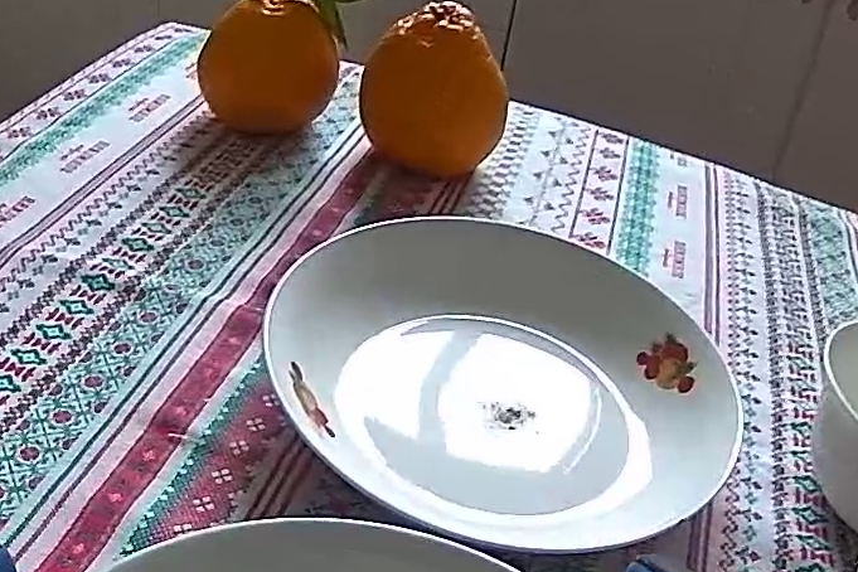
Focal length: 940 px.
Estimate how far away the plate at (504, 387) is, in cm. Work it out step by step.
True size ≈ 18.0 cm
Edges: (266, 320), (737, 452)
Size in the image = √((737 - 266)² + (452 - 320)²) = 489 px
Depth = focal length · true size / size in the image = 940 · 18.0 / 489 = 34.6 cm
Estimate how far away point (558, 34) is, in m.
1.09
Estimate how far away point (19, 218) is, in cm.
43.6
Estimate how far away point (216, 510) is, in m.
0.31
